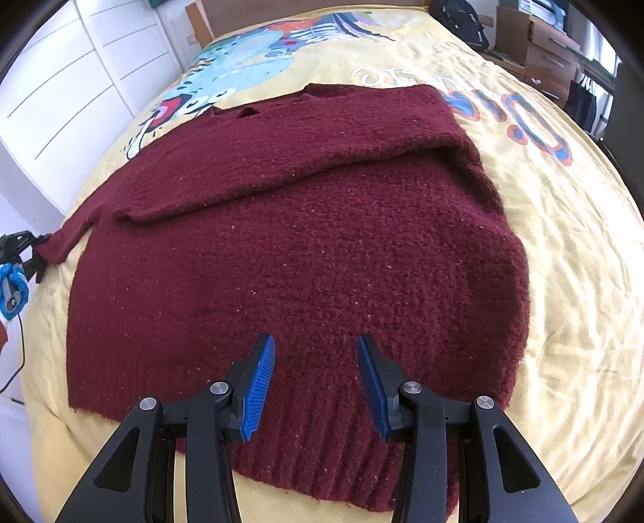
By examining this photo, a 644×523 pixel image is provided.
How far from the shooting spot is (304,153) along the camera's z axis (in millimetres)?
213

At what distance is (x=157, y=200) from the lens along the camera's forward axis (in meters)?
0.23

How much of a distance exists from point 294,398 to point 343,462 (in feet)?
0.17

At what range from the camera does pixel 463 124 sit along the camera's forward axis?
0.22m

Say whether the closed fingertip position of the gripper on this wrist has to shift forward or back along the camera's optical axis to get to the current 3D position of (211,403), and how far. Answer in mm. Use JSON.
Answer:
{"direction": "back", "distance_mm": 63}

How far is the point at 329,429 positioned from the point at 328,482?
37 mm

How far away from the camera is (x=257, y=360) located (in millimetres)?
92

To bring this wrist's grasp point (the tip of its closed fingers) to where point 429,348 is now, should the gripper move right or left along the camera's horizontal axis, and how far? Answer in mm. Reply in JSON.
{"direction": "right", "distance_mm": 64}

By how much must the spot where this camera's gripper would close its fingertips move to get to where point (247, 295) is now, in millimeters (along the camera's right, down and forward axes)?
(-49, -20, 36)

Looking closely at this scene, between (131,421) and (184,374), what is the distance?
0.11 m

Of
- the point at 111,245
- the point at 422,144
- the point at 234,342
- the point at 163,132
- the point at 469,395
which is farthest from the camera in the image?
the point at 163,132

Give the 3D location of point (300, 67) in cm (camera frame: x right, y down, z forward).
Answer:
(-3.7, -44.1, 40.0)

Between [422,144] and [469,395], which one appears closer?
[469,395]

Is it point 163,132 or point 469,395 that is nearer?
point 469,395

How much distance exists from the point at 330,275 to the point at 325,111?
0.21m

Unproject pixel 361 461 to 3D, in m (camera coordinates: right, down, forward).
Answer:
(0.025, 0.109, 0.110)

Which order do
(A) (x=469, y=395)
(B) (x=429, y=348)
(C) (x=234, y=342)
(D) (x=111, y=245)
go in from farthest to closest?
(D) (x=111, y=245) > (C) (x=234, y=342) > (B) (x=429, y=348) > (A) (x=469, y=395)

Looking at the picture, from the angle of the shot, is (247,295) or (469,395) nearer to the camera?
(469,395)

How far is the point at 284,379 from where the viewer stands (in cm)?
13.9

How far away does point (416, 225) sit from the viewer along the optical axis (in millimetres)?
164

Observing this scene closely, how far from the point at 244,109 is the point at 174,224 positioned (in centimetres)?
20.4

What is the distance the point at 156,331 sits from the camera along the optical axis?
167 millimetres

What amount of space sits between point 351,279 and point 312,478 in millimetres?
130

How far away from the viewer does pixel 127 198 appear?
0.819 ft

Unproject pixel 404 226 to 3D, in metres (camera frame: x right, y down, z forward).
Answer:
(0.062, -0.032, 0.166)

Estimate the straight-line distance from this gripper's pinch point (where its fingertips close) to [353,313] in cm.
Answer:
3.0

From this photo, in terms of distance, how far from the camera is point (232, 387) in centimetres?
7.6
